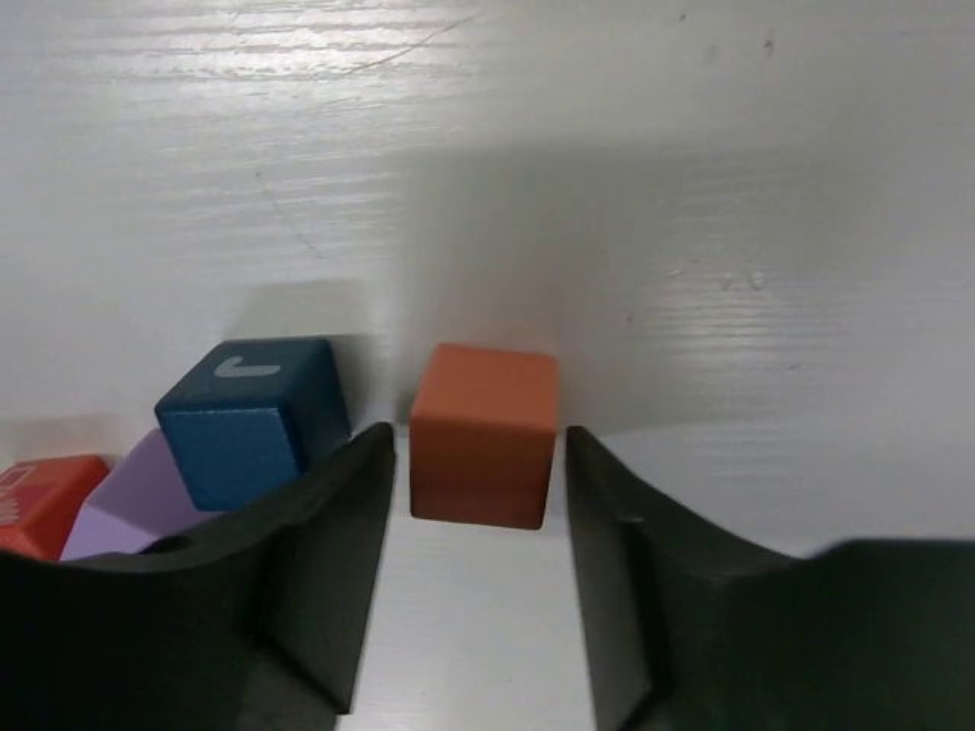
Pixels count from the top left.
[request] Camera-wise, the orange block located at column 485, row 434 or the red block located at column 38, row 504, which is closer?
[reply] orange block
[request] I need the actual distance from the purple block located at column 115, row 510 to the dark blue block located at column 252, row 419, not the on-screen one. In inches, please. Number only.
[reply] 2.0
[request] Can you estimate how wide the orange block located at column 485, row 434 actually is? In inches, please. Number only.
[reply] 1.1
